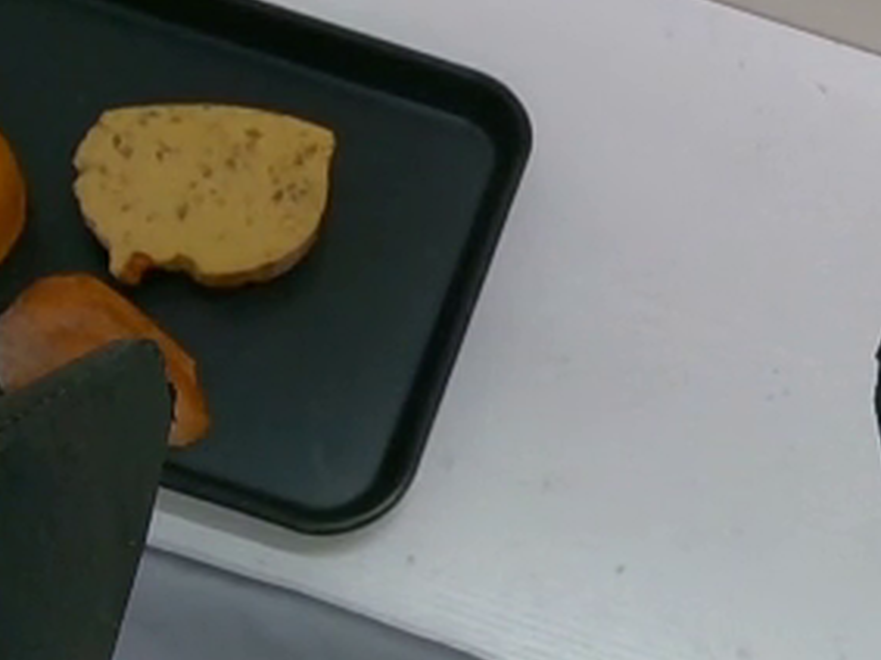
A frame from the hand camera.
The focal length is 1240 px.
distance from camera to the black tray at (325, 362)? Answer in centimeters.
approx. 53.8 centimeters
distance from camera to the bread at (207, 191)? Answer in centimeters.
approx. 54.6 centimeters
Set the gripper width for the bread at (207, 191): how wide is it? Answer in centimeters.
approx. 10.7 centimeters
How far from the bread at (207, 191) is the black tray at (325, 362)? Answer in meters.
approx. 0.093 meters
